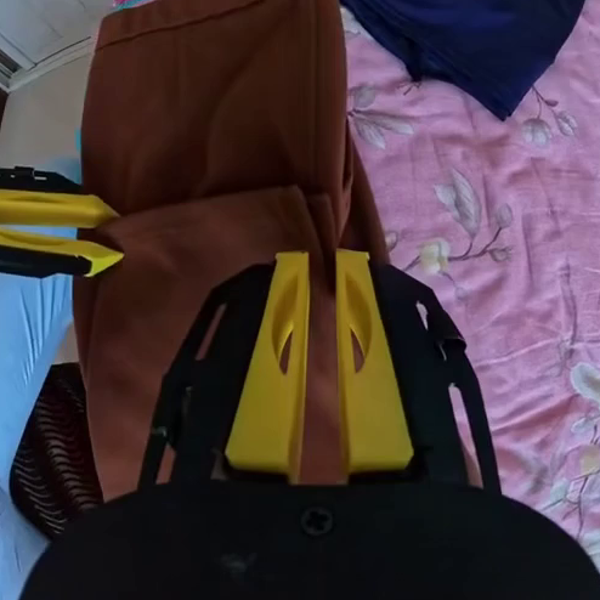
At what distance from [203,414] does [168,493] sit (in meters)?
0.02

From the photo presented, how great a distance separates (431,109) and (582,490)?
1.405 ft

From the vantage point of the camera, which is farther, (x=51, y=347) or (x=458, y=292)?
(x=51, y=347)

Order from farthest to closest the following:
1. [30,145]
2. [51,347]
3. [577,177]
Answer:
[30,145] → [51,347] → [577,177]

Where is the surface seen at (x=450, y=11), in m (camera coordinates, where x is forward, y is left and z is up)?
(0.240, -0.152, 0.291)

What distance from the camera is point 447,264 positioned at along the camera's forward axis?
10.33 inches

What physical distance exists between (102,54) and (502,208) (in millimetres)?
388

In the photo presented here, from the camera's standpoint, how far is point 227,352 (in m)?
0.08

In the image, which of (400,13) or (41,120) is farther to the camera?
(41,120)

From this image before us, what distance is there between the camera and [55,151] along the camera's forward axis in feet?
3.33

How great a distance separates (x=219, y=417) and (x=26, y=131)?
5.419 ft

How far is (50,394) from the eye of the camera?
50.6cm

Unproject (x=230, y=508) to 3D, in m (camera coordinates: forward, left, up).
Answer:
(0.051, 0.012, -0.035)

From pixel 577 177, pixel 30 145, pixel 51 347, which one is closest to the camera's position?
pixel 577 177

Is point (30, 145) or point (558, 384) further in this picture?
point (30, 145)

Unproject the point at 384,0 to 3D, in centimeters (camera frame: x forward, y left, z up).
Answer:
(25.1, -8.4, 30.5)

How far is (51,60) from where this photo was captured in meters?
0.99

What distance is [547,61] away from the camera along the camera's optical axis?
8.72 inches

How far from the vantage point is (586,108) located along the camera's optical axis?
0.23 meters

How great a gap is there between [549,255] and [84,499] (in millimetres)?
716

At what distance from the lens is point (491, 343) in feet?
0.86

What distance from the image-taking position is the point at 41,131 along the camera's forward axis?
1028 millimetres

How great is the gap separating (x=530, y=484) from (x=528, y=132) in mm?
341
